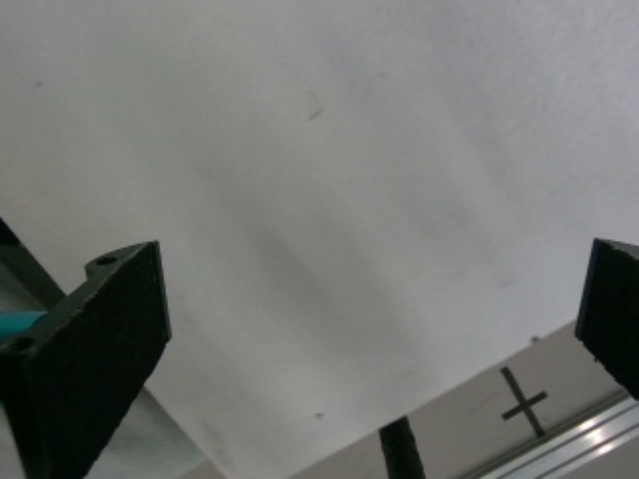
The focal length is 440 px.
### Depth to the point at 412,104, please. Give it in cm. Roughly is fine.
The depth of the point at 412,104 is 13 cm.

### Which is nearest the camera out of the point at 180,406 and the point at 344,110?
The point at 180,406 and the point at 344,110 differ in depth, and the closer of them is the point at 344,110.

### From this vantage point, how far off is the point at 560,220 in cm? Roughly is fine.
The depth of the point at 560,220 is 14 cm.

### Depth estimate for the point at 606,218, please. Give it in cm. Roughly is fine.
The distance between the lens and the point at 606,218 is 14 cm.

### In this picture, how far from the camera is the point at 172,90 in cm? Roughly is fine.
The estimated depth of the point at 172,90 from the camera is 13 cm.

